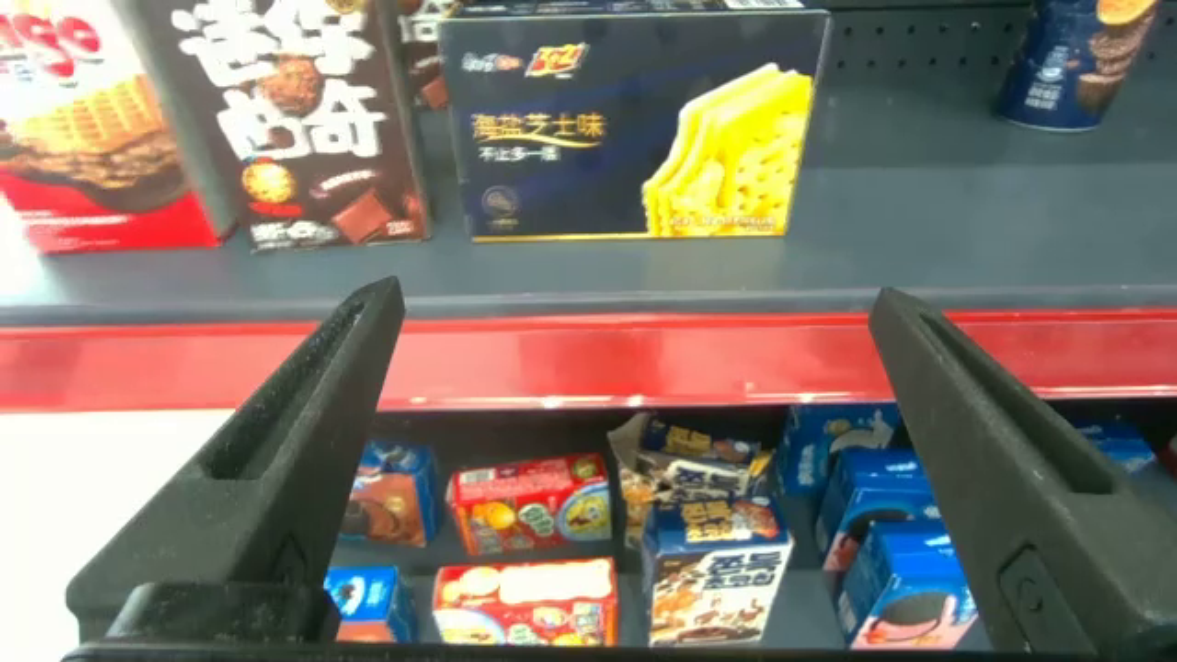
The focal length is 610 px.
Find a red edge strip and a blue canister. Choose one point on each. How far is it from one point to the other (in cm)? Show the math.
Red edge strip: at (574, 359), depth ≈ 26.8 cm
Blue canister: at (1085, 34), depth ≈ 38.5 cm
Offset across the image ≈ 38.1 cm
Depth offset = 38.5 - 26.8 = 11.7 cm
Straight-line distance = √(offset across the image² + depth offset²) = √(38.1² + 11.7²) = 39.9 cm
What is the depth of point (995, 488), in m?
0.085
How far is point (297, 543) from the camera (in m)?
0.081
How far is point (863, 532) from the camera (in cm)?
52.9
